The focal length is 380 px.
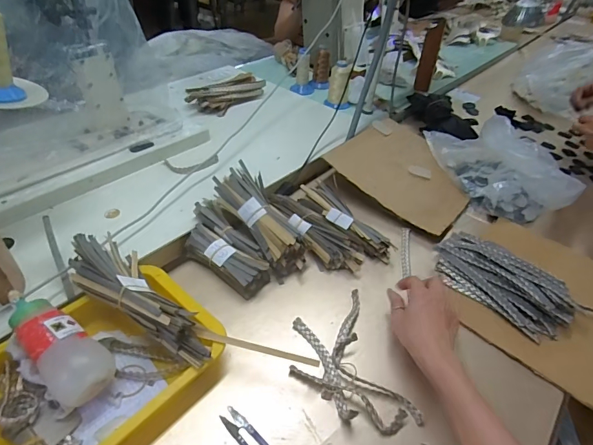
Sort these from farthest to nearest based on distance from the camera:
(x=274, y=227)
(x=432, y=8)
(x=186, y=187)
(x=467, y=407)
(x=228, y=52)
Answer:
(x=432, y=8)
(x=228, y=52)
(x=186, y=187)
(x=274, y=227)
(x=467, y=407)

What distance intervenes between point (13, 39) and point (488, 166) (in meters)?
0.87

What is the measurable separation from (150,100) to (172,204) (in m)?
0.29

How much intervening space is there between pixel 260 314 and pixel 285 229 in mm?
134

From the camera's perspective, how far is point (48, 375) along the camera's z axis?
41.6 cm

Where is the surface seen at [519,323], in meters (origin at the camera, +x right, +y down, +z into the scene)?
(0.315, 0.143, 0.542)

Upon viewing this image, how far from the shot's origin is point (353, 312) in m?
0.56

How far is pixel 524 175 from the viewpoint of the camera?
691 mm

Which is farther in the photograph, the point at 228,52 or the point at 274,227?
the point at 228,52

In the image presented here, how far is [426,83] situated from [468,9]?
52.53 inches

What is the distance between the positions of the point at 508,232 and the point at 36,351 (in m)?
0.74

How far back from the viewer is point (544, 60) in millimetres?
1096

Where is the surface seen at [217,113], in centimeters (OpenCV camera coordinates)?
(-19.1, -26.2, 92.5)

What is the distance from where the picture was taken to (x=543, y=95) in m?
1.10

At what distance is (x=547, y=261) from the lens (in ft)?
2.11

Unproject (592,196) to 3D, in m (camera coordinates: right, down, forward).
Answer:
(0.623, -0.054, 0.809)

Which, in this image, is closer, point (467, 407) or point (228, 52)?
point (467, 407)

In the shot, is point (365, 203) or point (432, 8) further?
point (432, 8)

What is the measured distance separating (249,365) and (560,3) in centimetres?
235.9

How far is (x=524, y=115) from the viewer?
1.08 metres

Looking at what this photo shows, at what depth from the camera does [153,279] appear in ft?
1.76

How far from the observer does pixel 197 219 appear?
64.1 cm

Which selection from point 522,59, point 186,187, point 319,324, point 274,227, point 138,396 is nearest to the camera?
point 138,396
